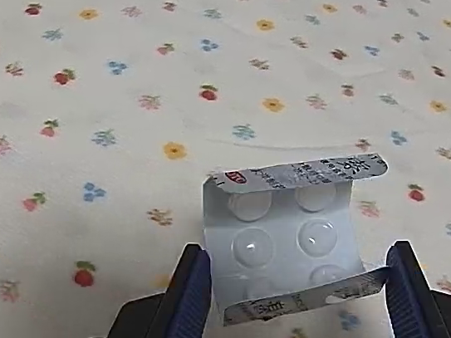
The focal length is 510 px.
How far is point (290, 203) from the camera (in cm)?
13.5
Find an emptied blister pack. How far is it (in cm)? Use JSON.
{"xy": [278, 227], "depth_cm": 13.3}
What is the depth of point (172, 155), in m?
0.172
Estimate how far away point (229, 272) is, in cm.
12.7
